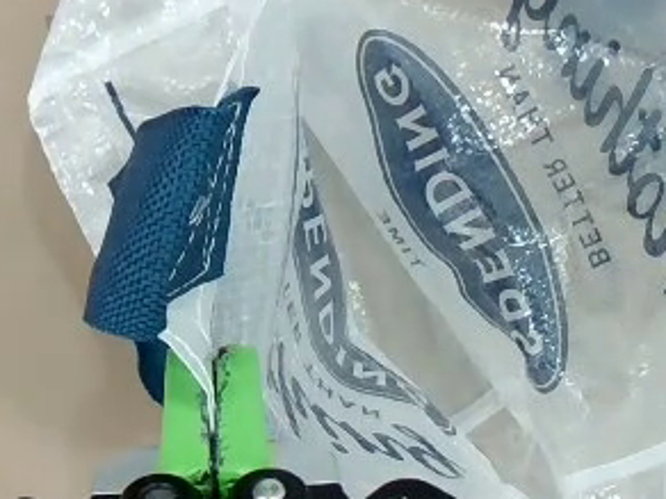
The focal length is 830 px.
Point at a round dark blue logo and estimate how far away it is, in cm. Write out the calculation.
Location: (461, 206)
Edge pixels: (419, 235), (514, 177)
Size in pixels = sqrt((514 - 419)**2 + (235 - 177)**2) = 111 px
Actual size ~ 4.3 cm
Distance from the camera = focal length * actual size / size in pixels = 830 * 4.3 / 111 = 32.2 cm
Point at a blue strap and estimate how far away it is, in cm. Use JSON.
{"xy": [169, 222], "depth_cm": 13.7}
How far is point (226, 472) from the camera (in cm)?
11.5
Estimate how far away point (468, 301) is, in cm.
31.4
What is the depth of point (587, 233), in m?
0.298
